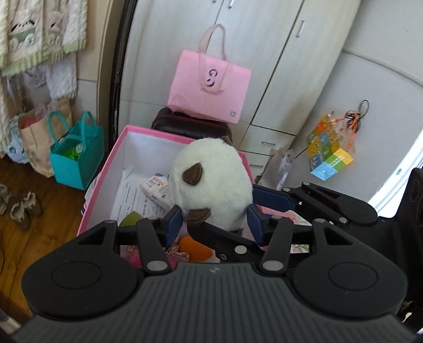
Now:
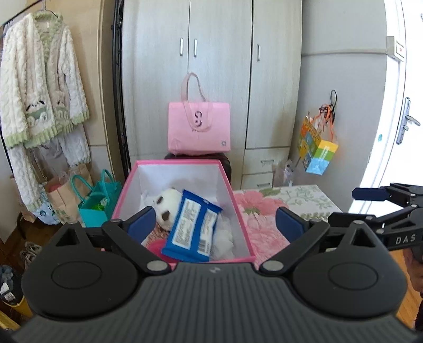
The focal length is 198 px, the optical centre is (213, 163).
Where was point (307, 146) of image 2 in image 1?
[319, 146]
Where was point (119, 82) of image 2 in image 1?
[130, 14]
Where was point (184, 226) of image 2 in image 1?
hidden
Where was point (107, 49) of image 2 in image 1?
out of view
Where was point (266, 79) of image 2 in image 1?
[298, 59]
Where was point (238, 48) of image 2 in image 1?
[280, 16]
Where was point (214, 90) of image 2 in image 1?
[238, 52]
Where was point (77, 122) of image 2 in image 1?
[68, 51]
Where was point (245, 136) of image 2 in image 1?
[254, 111]
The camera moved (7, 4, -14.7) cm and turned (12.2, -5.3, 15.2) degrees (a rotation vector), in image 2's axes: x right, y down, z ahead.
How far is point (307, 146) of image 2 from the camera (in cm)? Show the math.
Match in image 1: (319, 146)
Lens distortion: too large to triangulate
Estimated depth ≈ 93.5 cm
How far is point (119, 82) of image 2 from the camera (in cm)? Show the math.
Match in image 1: (130, 14)
Lens distortion: too large to triangulate
Estimated depth ≈ 94.9 cm
